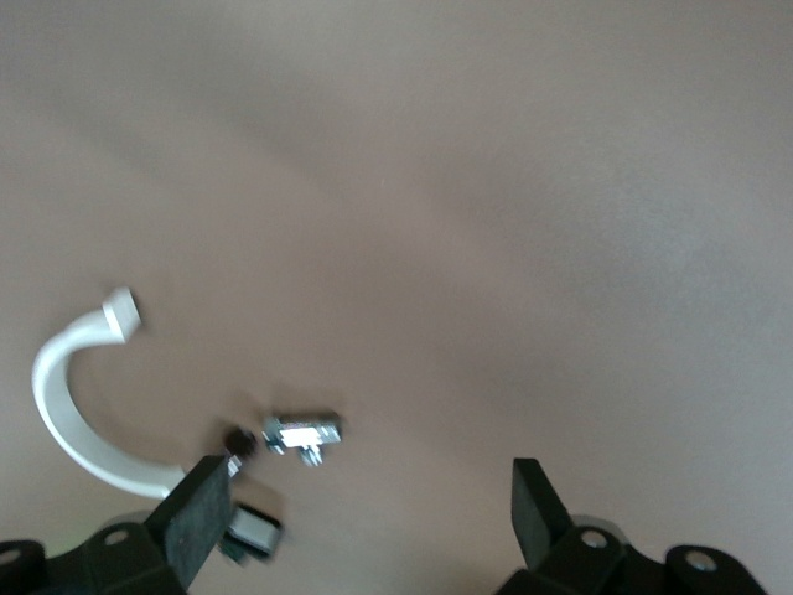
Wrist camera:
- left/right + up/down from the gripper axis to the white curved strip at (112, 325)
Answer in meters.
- 0.191 meters left, 0.032 meters up
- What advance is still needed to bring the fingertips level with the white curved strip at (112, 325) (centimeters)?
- approx. 17.1 centimeters
